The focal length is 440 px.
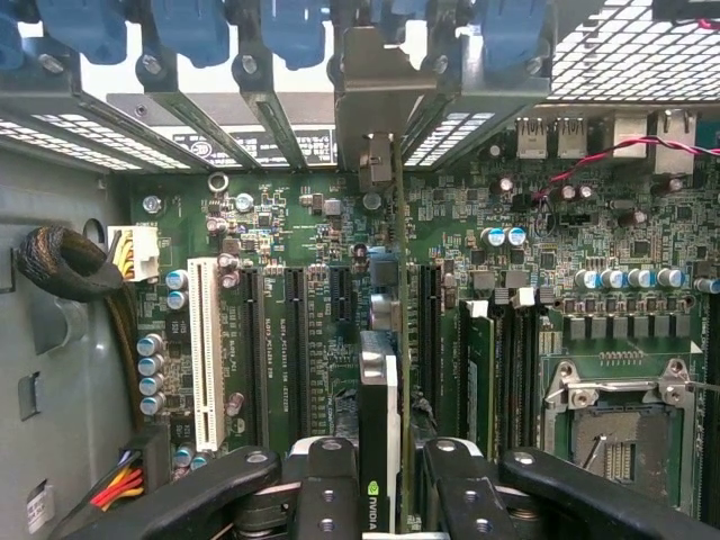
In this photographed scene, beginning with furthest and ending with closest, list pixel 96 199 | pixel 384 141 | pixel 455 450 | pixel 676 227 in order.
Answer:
1. pixel 676 227
2. pixel 96 199
3. pixel 384 141
4. pixel 455 450

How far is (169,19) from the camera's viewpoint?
0.08 meters

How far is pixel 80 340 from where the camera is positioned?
175 mm

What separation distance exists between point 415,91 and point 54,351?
15.4 centimetres

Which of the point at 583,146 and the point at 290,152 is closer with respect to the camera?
the point at 290,152

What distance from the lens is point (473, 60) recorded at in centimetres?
9.4

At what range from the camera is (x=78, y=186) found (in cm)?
17.3

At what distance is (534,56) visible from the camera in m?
0.09

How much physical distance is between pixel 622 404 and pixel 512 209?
0.11 meters

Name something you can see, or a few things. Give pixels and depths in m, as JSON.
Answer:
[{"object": "CPU socket", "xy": [613, 433], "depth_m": 0.216}, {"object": "green motherboard", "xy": [293, 225], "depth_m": 0.204}, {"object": "gpu", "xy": [383, 387], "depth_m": 0.131}]

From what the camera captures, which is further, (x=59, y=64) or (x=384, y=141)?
(x=384, y=141)

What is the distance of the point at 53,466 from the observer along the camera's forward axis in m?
0.16

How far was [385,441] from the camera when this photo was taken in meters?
0.13

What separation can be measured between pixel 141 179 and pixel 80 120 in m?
0.09

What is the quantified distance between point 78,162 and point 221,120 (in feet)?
0.25

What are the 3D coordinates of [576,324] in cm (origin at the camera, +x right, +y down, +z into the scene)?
(10.3, 2.3, 20.9)

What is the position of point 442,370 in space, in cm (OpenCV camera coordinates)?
(4.0, 4.6, 21.2)

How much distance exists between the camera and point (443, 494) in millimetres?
86
